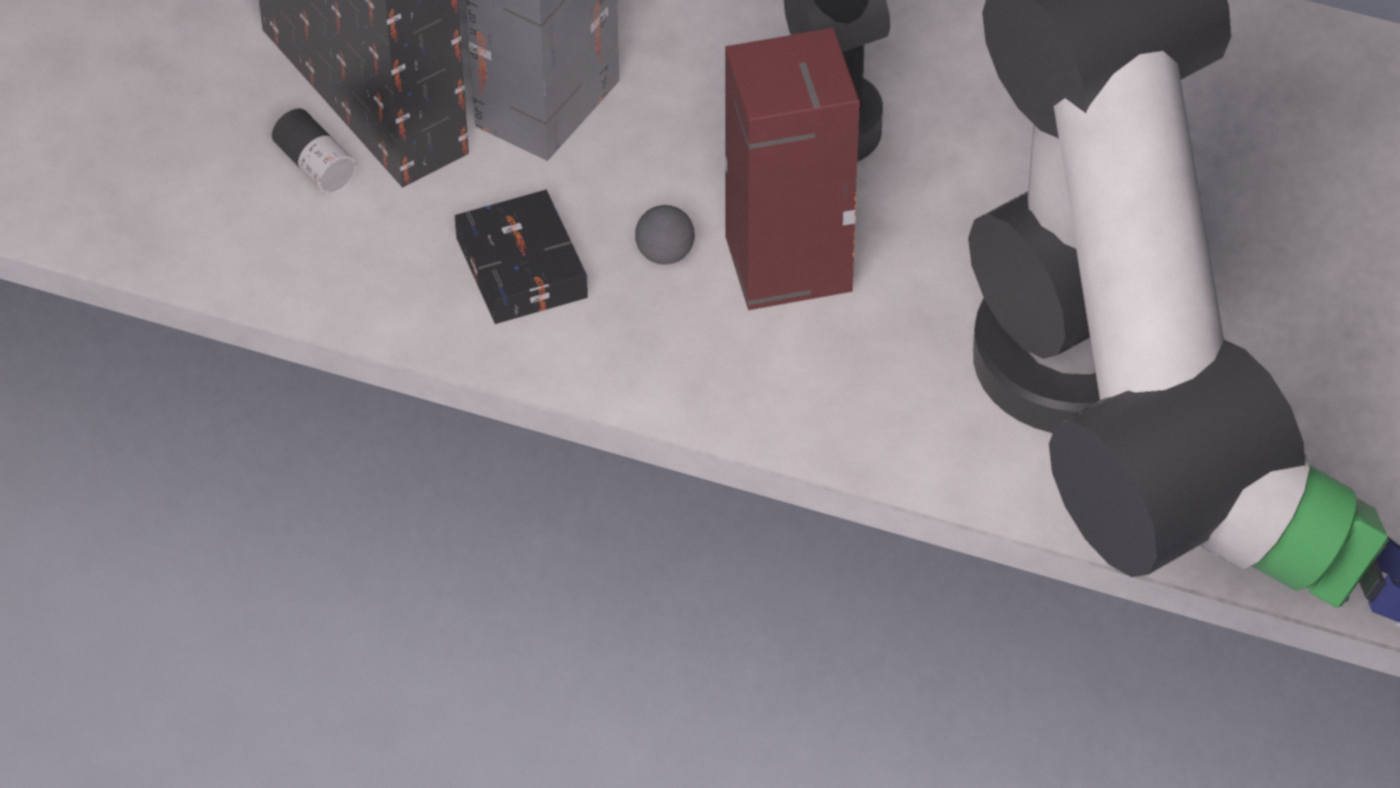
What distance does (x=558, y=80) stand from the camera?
9.831ft

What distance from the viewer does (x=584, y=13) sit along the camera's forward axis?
298.6 cm

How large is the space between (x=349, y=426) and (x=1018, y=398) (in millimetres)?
1058

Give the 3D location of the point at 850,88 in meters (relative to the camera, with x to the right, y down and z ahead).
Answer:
(0.101, -0.206, 2.814)

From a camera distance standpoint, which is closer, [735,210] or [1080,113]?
[1080,113]

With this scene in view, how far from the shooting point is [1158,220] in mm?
2584

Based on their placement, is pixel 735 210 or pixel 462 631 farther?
pixel 462 631

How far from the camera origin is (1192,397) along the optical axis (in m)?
2.55

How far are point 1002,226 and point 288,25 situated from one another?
602mm

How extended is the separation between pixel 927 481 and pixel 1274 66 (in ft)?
1.56

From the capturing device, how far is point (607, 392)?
2.90 m

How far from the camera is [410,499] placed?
3.72 m

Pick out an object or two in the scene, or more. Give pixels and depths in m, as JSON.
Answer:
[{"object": "ball", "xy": [664, 234], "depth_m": 2.946}, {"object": "battery", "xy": [313, 150], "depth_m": 3.007}]

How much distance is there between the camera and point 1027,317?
9.234ft

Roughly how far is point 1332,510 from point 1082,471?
0.512 feet

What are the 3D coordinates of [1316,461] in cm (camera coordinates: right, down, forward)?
(42.3, 4.6, 286.2)

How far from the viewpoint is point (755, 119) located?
9.179 ft

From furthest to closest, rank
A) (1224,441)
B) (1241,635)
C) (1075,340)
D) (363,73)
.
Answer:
(1241,635) → (363,73) → (1075,340) → (1224,441)
